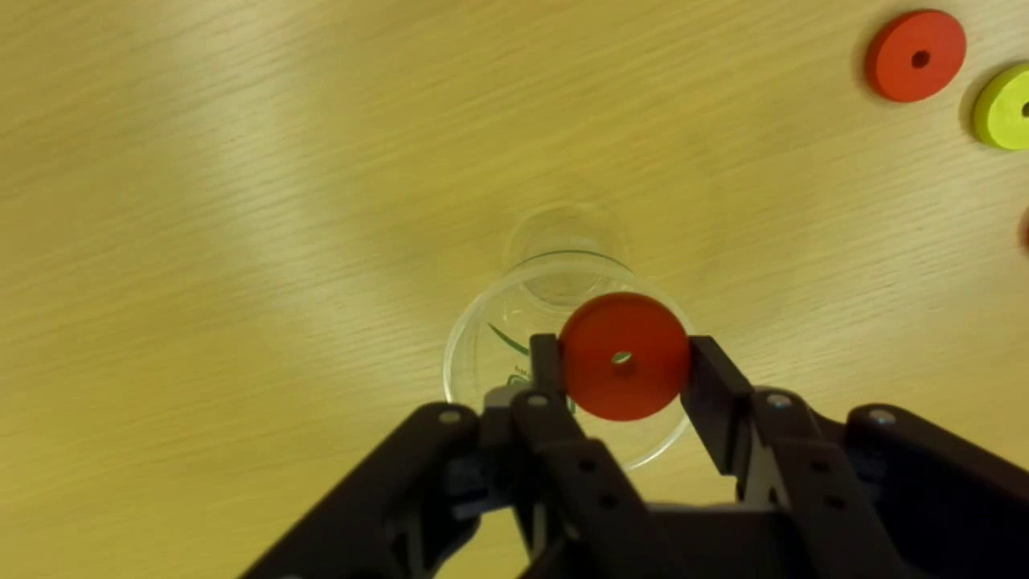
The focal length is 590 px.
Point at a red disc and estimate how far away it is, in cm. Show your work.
Location: (636, 387)
Endpoints: (618, 293), (632, 421)
Span in the image = √((632 − 618)² + (421 − 293)²) = 129 px
Real span ≈ 3.6 cm
Distance = focal length × real span / span in the image = 590 × 3.6 / 129 = 16.5 cm
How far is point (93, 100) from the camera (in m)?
0.288
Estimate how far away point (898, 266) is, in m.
0.302
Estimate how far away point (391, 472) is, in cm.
10.1
